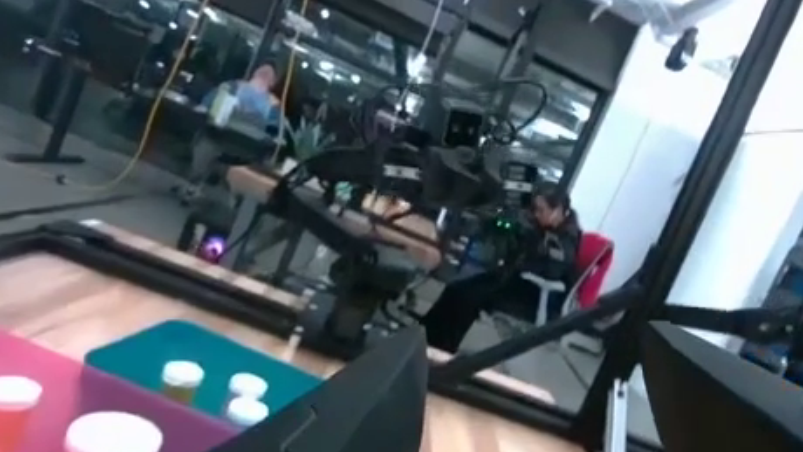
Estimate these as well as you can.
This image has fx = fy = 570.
What tool-frame translation puts the tip on the white cap at <109, 435>? left: 215 mm / down: 145 mm / forward: 157 mm
